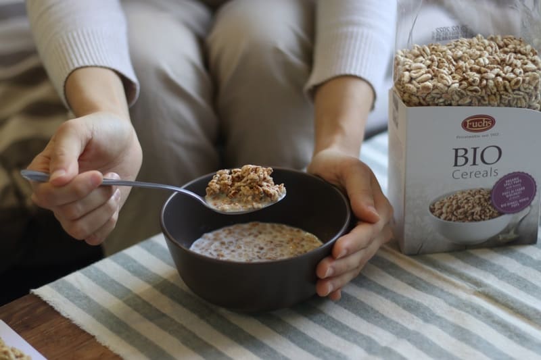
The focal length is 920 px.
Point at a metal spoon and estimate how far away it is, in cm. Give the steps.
Pixel: (155, 186)
Edges: (21, 171), (283, 198)
Span in pixels = √((283 − 21)² + (198 − 171)²) = 263 px
True span ≈ 19.2 cm
Depth = focal length × true span / span in pixels = 920 × 19.2 / 263 = 67.2 cm
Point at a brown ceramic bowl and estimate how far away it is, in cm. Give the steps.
Pixel: (265, 275)
Edges: (174, 262), (349, 221)
Span in pixels = √((349 − 174)² + (262 − 221)²) = 180 px
True span ≈ 13.5 cm
Depth = focal length × true span / span in pixels = 920 × 13.5 / 180 = 69.0 cm
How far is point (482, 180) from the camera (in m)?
0.740
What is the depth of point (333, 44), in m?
0.942
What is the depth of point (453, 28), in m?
0.756
